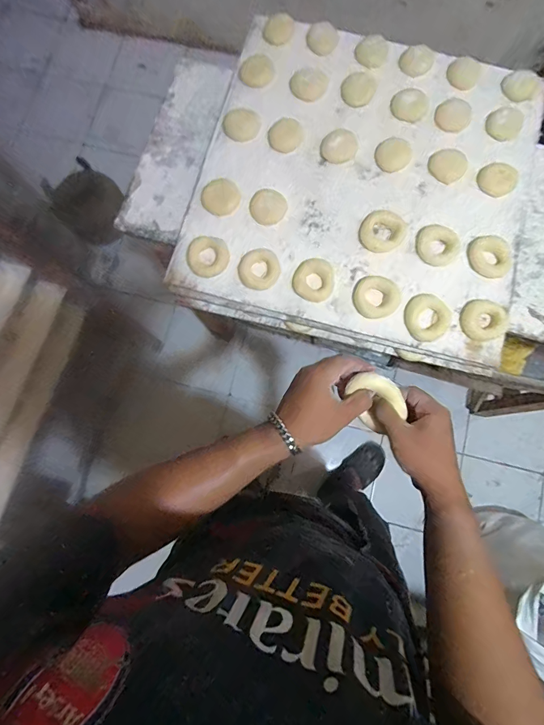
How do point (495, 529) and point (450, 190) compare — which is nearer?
point (450, 190)

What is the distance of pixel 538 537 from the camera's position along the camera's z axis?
1.182 meters

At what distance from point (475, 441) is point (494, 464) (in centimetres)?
11.1

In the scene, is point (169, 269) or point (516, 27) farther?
point (516, 27)

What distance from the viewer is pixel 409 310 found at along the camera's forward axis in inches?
24.91

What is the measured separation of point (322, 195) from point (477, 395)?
3.556 ft

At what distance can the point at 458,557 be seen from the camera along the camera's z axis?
0.359 meters

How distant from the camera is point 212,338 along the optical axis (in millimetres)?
1432

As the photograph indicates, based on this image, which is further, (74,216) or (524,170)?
(74,216)

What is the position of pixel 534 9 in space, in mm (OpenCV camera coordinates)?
(969, -1301, 1392)

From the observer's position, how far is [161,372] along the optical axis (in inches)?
55.59

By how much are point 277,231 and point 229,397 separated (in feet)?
3.000

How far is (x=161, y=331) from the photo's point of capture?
5.160 ft

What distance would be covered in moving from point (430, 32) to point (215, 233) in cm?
160.9

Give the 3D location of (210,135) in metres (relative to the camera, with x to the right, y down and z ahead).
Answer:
(-0.121, -0.445, 0.741)

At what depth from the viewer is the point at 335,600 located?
0.295 meters

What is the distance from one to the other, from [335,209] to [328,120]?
0.181 meters

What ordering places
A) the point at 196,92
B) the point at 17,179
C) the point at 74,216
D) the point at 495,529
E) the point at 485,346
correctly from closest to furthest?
the point at 485,346 < the point at 196,92 < the point at 17,179 < the point at 495,529 < the point at 74,216

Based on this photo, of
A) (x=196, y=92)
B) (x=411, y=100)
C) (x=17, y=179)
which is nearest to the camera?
(x=411, y=100)

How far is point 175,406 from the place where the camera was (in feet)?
4.737

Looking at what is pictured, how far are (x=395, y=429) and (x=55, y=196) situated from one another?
1.470m

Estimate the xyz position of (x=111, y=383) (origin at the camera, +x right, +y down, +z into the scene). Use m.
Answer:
(-0.569, 0.073, 1.338)

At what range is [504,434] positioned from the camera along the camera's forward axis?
1443mm
